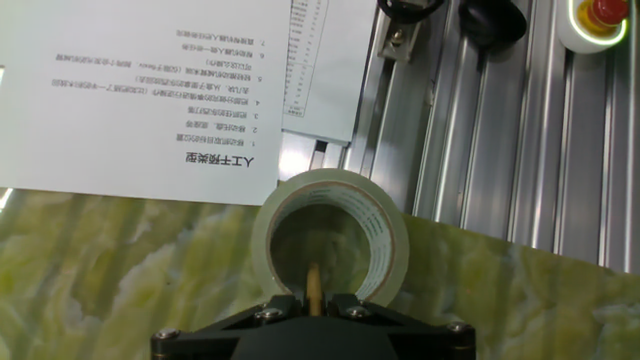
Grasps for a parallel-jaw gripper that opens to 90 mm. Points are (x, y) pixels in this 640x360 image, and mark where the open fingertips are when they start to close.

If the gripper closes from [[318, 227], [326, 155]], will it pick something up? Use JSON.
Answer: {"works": true}

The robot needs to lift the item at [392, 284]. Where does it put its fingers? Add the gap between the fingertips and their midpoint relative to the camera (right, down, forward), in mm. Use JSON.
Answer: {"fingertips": [[282, 172], [292, 305]], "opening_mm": 90, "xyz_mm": [-24, 41, 305]}

